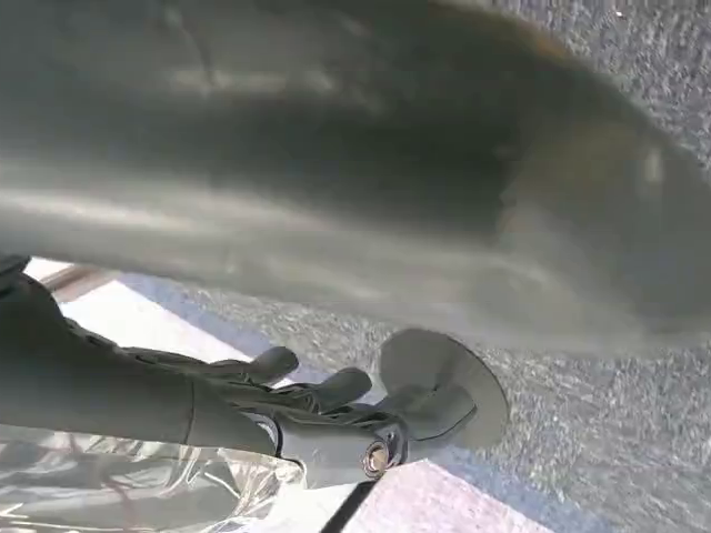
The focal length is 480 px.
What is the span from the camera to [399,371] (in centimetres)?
80.7

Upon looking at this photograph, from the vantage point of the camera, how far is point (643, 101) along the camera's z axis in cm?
45.6

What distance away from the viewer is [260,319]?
0.94 metres

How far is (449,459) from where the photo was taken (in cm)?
84.1

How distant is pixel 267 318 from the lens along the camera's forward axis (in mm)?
932
